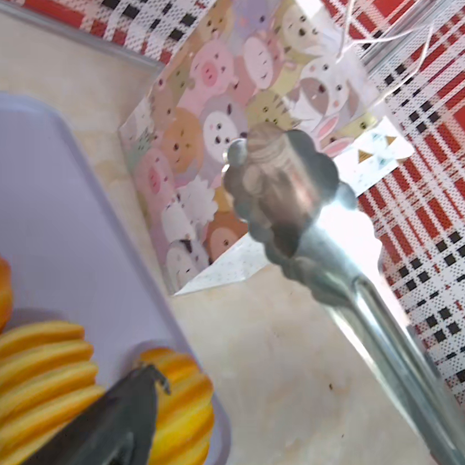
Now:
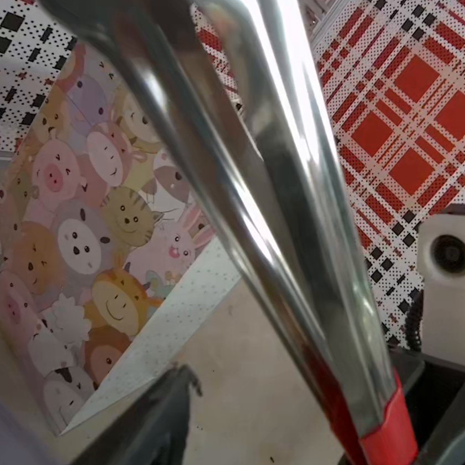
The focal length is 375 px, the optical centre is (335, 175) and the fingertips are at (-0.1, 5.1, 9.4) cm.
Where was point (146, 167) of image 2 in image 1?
[293, 76]
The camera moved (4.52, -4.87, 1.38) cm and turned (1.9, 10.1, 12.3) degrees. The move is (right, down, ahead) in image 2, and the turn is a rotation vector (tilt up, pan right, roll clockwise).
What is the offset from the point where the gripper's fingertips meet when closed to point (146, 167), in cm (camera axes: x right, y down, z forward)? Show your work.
Same point in image 1: (293, 76)
Lens distortion: small, but non-square pixels can throw off triangulation
Depth by eye ≈ 30.3 cm
Right of the camera = (x - centre x) × depth / focal length = (146 - 335) × 30.3 / 375 = -15.3 cm
Down from the camera = (y - centre y) × depth / focal length = (167 - 175) × 30.3 / 375 = -0.6 cm
From the fingertips = (right, down, depth) - fingertips = (-15.3, -0.6, 30.3) - (-0.1, 5.1, 9.4) = (-15.2, -5.7, 20.9) cm
Between the fingers? no
